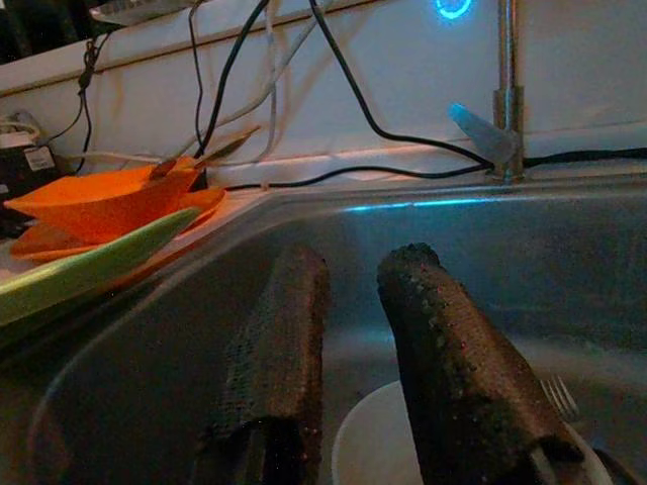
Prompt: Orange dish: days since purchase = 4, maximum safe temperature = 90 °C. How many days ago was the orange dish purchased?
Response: The orange dish was purchased 4 days ago.

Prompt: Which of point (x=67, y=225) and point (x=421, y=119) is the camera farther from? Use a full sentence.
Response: In terms of distance to the camera, between point (x=67, y=225) and point (x=421, y=119) the larger belongs to point (x=421, y=119).

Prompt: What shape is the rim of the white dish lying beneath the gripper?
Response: The rim of the white dish is round.

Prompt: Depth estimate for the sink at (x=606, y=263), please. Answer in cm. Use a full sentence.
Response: The camera is separated from the sink at (x=606, y=263) by 35.8 centimeters.

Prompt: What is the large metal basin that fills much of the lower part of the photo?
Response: A kitchen sink

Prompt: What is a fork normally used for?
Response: A fork is normally used for picking up food and eating it.

